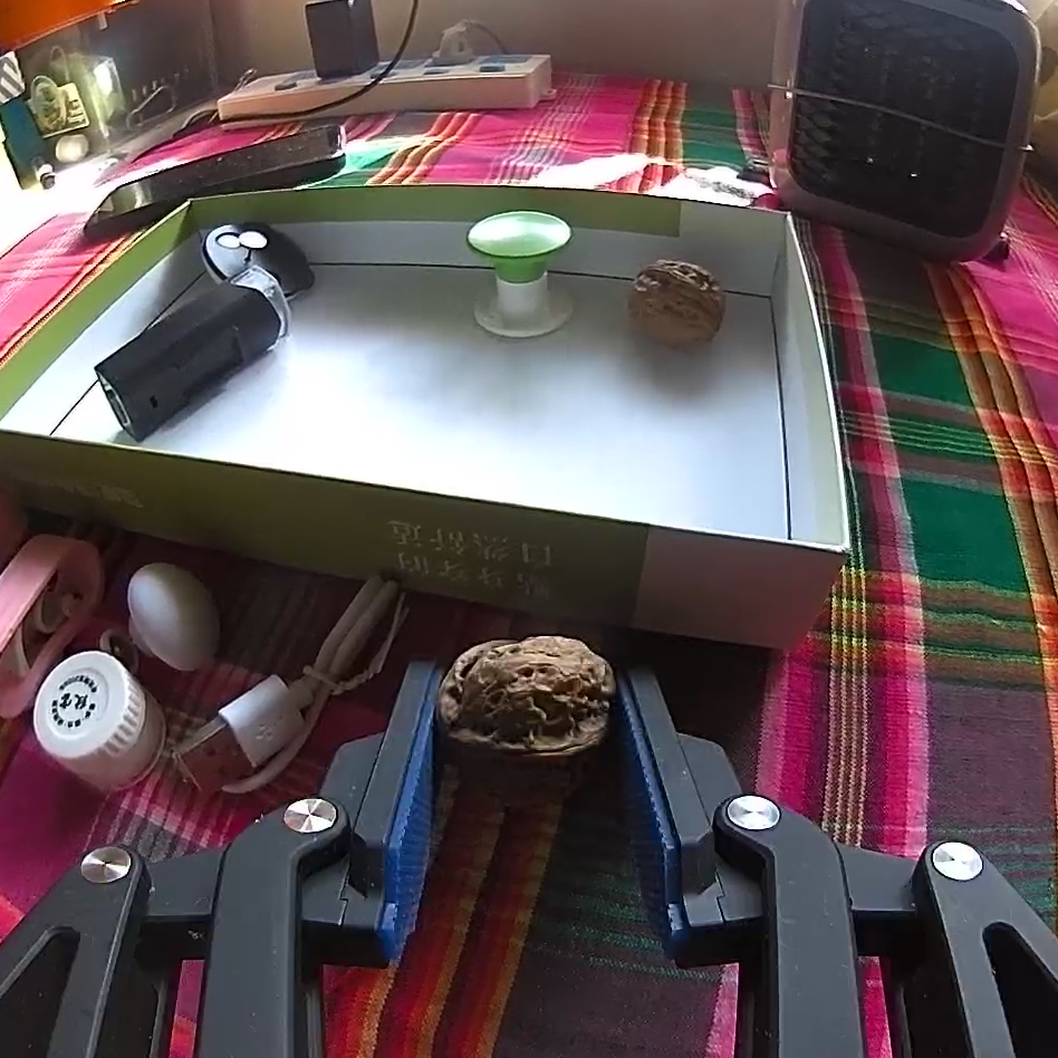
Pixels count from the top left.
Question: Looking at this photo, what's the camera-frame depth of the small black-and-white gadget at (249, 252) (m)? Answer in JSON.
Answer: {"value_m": 0.233}

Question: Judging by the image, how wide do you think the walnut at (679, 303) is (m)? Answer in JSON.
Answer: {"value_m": 0.029}

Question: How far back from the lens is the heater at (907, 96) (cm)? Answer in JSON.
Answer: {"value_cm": 21.2}

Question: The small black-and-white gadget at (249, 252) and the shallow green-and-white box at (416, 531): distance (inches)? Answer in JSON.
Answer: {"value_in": 6.4}

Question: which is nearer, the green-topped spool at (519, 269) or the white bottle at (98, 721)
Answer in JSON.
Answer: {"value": "white bottle"}

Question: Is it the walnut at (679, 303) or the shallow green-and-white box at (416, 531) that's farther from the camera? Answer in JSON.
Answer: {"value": "walnut"}

